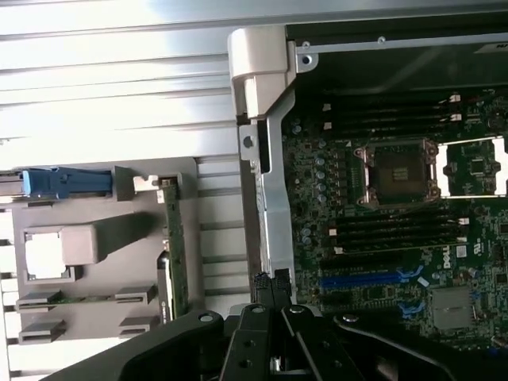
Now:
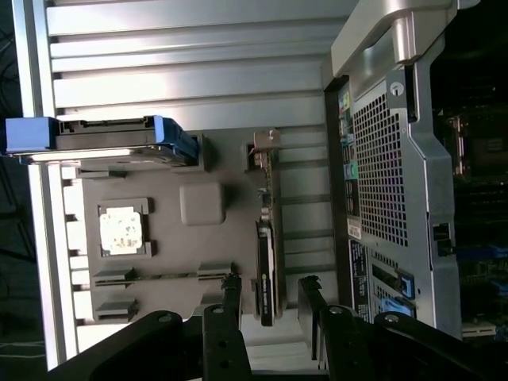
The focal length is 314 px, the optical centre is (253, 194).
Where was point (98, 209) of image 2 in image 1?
[25, 235]
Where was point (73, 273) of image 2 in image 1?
[5, 295]
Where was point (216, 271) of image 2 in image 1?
[132, 295]
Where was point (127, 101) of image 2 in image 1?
[55, 133]
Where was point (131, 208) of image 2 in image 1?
[55, 234]
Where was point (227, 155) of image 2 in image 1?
hidden
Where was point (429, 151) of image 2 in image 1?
[272, 201]
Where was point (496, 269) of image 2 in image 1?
[403, 292]
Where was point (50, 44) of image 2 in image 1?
out of view
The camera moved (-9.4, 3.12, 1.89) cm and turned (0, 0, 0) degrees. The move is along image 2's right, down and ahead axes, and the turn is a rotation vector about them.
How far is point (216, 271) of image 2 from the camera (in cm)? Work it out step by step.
Match in image 1: (132, 295)
Lens distortion: small
Corrected for the turn = (132, 295) rotated by (0, 0, 0) degrees = (132, 295)
Disparity in x = 132 - 216 = -84 px
Pixels from centre = 132 - 253 = -121 px
Depth = (focal length * move right - pixels from centre * move ahead) / disparity = (314 * (-9.4) - (-121) * 1.89) / (-84) = (-2951.6 - (-228.69)) / (-84) = -2722.91 / (-84) = 32.4 cm
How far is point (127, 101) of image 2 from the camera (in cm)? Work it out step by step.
Match in image 1: (55, 133)
Lens distortion: small
Corrected for the turn = (55, 133) rotated by (0, 0, 0) degrees = (55, 133)
Disparity in x = 55 - 127 = -72 px
Pixels from centre = 55 - 253 = -198 px
Depth = (focal length * move right - pixels from centre * move ahead) / disparity = (314 * (-9.4) - (-198) * 1.89) / (-72) = (-2951.6 - (-374.22)) / (-72) = -2577.38 / (-72) = 35.8 cm
